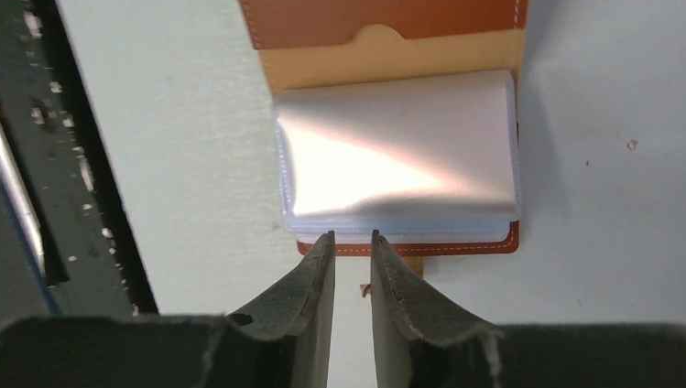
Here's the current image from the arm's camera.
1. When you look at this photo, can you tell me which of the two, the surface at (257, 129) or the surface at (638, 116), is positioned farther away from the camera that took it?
the surface at (257, 129)
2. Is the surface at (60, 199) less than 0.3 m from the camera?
yes
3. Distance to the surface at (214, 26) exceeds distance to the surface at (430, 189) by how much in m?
around 0.033 m
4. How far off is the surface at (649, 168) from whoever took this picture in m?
around 0.154 m
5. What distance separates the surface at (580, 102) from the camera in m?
around 0.154 m
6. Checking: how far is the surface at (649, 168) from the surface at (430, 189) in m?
around 0.092 m
